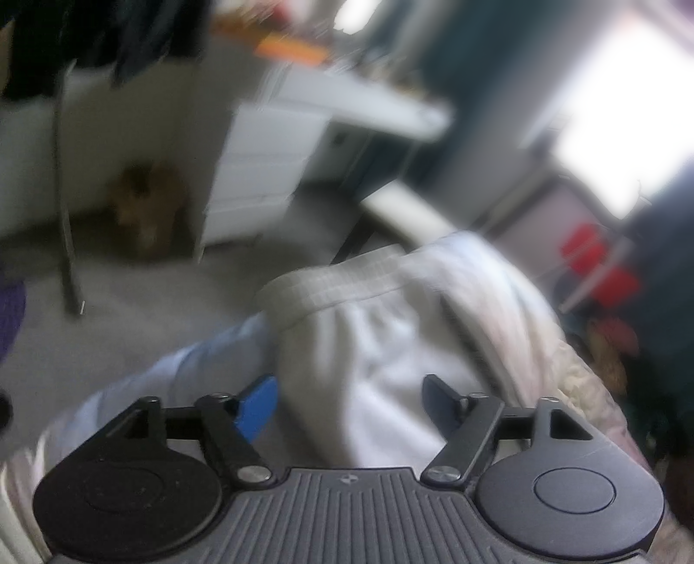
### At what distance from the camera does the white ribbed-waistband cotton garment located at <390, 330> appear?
27.5 centimetres

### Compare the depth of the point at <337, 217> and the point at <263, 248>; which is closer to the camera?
the point at <263, 248>

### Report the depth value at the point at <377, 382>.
24.8 centimetres

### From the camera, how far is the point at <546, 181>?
80.3 centimetres

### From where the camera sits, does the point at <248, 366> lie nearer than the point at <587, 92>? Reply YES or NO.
YES

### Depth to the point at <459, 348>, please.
31.4 centimetres

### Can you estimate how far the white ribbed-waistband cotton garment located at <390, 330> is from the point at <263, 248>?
112.2 centimetres

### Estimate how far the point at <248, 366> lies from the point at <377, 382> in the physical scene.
10.6 centimetres

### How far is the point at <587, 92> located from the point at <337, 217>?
154.9 centimetres

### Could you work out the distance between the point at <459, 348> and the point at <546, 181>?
79.8 centimetres

